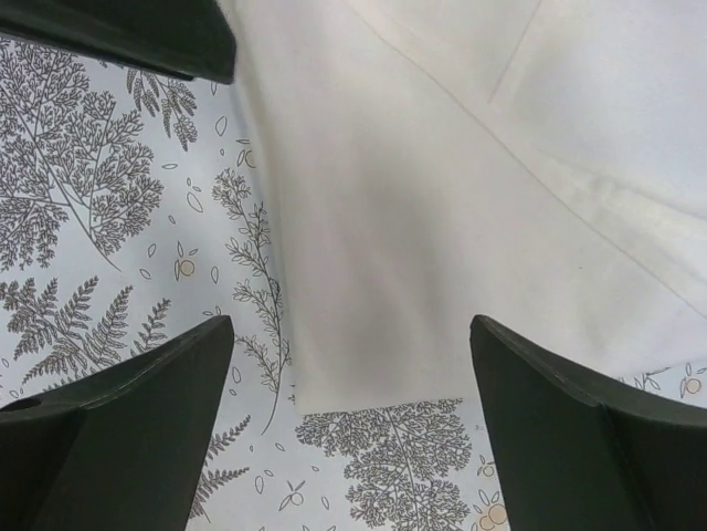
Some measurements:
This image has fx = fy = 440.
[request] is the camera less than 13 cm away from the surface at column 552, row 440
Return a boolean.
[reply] true
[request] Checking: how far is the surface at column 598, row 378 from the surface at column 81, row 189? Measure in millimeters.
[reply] approx. 229 mm
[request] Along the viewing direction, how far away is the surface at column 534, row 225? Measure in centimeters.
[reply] approx. 20.7 cm
